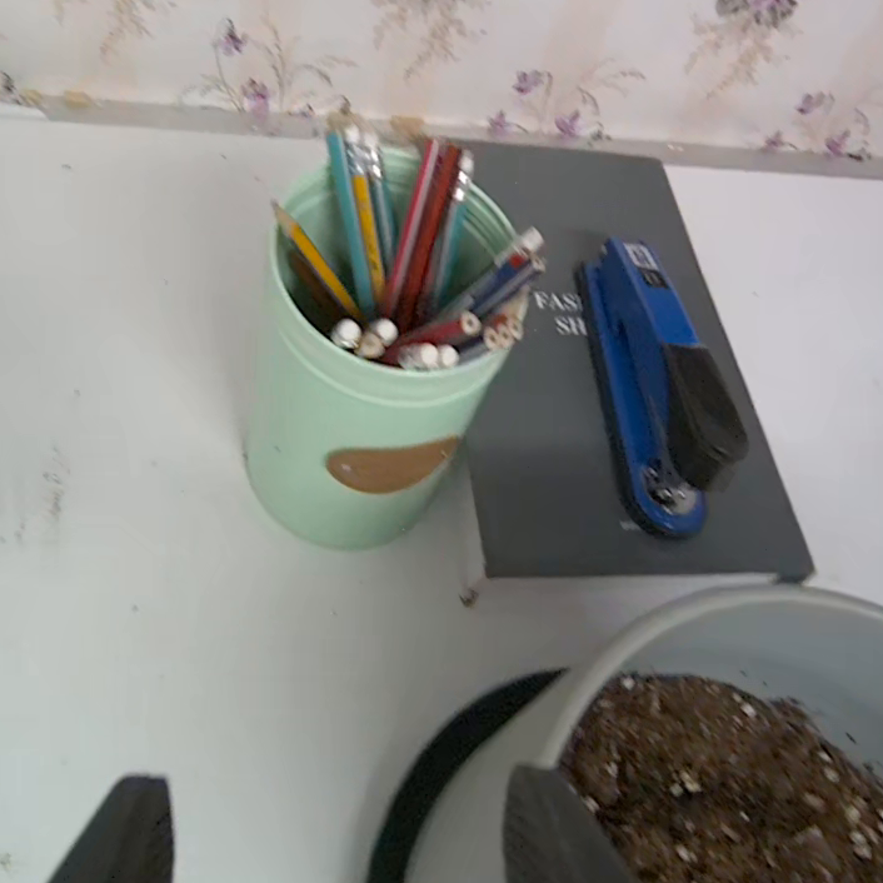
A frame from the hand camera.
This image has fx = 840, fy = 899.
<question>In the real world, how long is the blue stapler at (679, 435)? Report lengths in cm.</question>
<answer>14.6</answer>
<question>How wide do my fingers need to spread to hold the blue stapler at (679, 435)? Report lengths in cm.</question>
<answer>6.0</answer>
